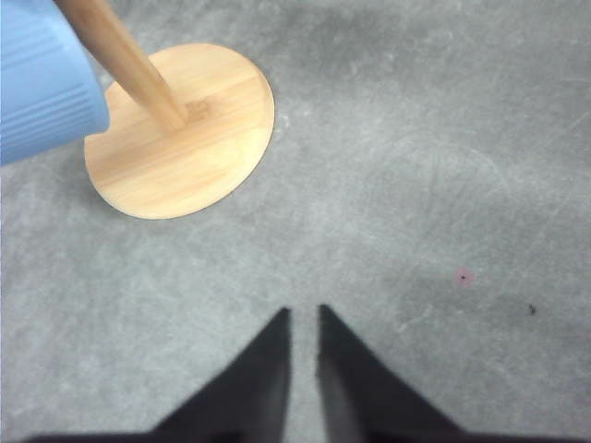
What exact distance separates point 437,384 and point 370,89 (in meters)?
0.198

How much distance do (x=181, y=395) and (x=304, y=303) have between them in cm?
8.9

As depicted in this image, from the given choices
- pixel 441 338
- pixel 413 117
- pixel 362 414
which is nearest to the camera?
pixel 362 414

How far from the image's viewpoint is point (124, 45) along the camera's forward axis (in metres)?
0.233

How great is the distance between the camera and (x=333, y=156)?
0.285m

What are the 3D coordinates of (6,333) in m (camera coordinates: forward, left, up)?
(0.284, 0.202, -0.077)

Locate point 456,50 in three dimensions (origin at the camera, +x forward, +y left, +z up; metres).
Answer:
(0.297, -0.108, 0.120)

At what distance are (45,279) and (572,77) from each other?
14.94 inches

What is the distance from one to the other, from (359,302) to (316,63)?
0.611ft

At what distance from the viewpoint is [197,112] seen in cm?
30.5

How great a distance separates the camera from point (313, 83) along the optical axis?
31.3 centimetres

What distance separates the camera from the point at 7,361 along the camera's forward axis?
276 mm

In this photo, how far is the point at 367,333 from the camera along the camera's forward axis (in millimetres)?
235

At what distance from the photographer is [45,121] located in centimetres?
17.7

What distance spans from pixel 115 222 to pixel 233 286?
0.106 meters

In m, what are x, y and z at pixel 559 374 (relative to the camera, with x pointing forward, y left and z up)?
(0.209, -0.127, -0.077)

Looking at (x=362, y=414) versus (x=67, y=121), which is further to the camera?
(x=67, y=121)

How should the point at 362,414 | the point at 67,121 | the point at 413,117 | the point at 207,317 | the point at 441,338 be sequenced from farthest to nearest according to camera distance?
the point at 413,117 → the point at 207,317 → the point at 441,338 → the point at 67,121 → the point at 362,414

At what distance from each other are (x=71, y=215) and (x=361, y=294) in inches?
8.75

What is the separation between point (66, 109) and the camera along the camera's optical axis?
0.586ft

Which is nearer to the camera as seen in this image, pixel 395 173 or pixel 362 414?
pixel 362 414

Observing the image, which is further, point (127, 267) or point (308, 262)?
point (127, 267)

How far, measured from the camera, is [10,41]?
0.521 ft
